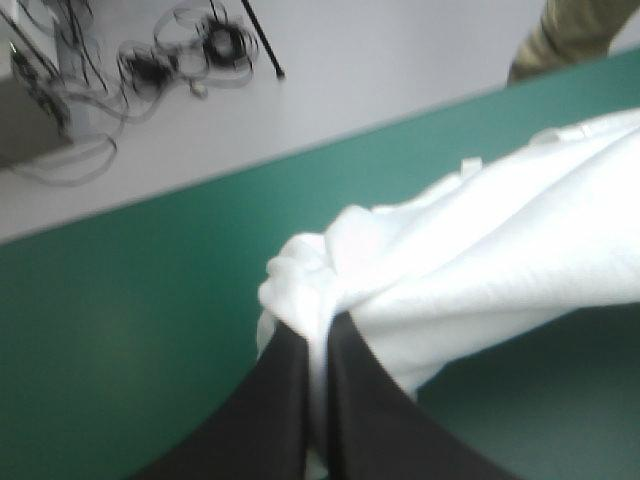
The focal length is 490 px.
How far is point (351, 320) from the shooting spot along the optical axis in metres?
0.11

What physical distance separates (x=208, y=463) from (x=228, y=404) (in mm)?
17

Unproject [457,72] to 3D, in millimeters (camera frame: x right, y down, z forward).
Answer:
(461, -467, 1624)

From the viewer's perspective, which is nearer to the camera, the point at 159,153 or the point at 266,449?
the point at 266,449

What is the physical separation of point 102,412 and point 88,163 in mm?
1462

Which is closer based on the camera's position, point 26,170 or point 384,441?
point 384,441

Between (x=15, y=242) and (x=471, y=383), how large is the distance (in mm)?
413

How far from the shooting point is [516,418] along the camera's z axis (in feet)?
1.06

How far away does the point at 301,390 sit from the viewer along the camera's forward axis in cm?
8.4

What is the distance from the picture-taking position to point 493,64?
161.8cm

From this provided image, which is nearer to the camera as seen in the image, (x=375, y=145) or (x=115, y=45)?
(x=375, y=145)

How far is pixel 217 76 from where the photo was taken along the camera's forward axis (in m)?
1.80

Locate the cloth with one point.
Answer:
(480, 269)

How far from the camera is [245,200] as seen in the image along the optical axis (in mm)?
450

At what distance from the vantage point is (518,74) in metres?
1.21

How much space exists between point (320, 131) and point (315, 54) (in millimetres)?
360

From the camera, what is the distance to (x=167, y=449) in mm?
346

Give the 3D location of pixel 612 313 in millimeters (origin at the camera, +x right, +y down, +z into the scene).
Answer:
(206, 69, 348)
